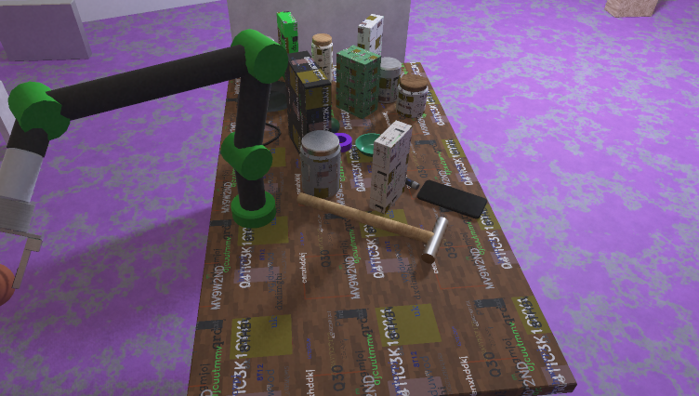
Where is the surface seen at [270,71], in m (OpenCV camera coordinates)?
(-0.135, -0.215, 0.844)

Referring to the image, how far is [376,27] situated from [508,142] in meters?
1.42

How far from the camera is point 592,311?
5.952ft

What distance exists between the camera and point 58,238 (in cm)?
200.5

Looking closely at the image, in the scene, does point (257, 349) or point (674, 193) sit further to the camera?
point (674, 193)

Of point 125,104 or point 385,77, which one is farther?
point 385,77

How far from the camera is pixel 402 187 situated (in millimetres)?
1115

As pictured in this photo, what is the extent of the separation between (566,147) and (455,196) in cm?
171.8

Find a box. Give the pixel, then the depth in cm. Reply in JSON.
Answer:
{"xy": [389, 165], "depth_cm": 99.0}

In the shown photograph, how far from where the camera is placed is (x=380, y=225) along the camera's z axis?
1027 mm

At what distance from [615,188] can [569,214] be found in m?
0.33

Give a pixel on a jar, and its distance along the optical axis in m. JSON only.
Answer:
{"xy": [321, 164], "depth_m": 1.038}

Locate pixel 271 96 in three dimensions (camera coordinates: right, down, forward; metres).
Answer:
(-0.223, -0.292, 1.427)

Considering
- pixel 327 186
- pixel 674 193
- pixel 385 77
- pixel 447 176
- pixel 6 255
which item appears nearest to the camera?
pixel 327 186

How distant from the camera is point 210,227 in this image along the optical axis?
103.4 cm

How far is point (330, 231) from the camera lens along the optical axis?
1033 millimetres

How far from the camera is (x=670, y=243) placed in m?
2.08

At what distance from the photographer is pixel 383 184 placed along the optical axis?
1.03 metres

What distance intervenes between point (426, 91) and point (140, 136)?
1773 mm
